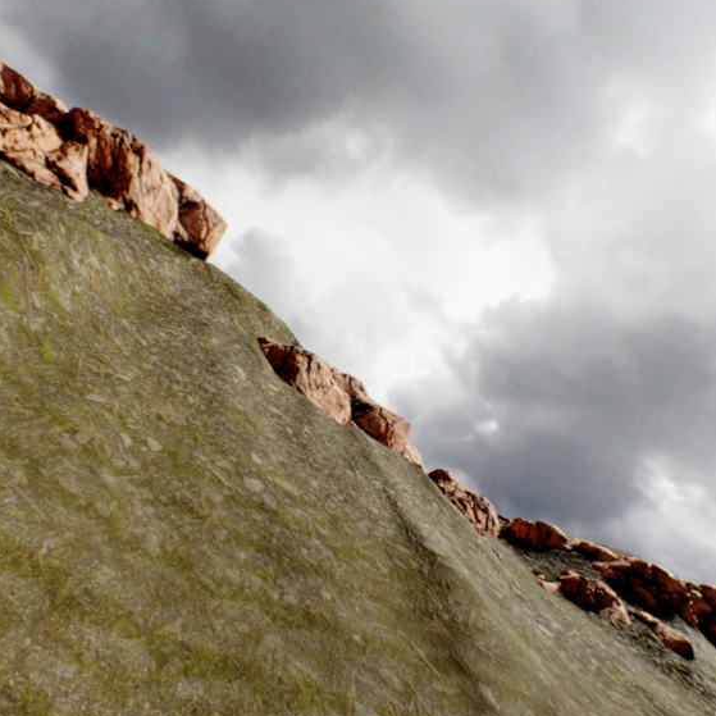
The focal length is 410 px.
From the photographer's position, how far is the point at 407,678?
14569mm

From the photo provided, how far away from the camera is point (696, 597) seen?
5223 centimetres

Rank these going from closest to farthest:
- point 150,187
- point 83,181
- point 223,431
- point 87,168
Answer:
point 223,431, point 83,181, point 87,168, point 150,187

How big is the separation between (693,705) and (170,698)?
1633 inches

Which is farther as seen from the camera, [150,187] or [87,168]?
[150,187]

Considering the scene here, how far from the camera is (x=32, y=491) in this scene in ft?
42.1

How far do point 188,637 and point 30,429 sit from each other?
31.2 ft

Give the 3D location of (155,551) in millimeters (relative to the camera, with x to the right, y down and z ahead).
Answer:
(-6996, 6735, 14078)

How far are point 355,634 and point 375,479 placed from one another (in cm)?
2037

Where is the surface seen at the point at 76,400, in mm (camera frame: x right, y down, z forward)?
(-12698, 1963, 18709)

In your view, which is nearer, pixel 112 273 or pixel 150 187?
pixel 112 273

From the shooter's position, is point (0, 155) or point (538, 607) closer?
point (538, 607)

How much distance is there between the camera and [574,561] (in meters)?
52.3

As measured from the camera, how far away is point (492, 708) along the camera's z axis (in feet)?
49.4

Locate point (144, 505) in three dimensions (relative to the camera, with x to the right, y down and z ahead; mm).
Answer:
(-8302, 5771, 15891)

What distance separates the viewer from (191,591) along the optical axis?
1343cm

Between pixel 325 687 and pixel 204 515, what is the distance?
332 inches

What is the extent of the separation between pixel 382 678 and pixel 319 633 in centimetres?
263

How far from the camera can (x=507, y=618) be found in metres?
25.0

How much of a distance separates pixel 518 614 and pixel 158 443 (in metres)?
26.5

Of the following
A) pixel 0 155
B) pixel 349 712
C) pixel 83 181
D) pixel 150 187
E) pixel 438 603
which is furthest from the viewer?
pixel 150 187

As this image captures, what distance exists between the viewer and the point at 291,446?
3248 centimetres

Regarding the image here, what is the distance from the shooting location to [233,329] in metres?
52.9
